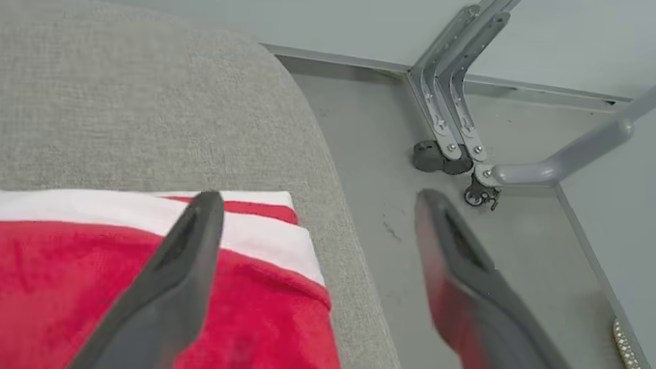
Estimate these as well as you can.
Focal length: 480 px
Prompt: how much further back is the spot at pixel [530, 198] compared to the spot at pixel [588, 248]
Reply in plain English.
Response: 14.1cm more distance.

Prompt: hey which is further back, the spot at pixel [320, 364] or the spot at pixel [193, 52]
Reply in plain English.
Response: Looks like the spot at pixel [193, 52].

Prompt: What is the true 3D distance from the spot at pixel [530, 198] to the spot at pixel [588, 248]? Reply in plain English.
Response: Around 16.9cm, point to point.

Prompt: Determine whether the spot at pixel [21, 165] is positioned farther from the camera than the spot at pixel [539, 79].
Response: no

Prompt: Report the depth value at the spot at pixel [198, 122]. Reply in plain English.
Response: That's 25.0cm.

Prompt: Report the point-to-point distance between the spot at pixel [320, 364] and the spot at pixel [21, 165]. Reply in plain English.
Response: My estimate is 15.0cm.

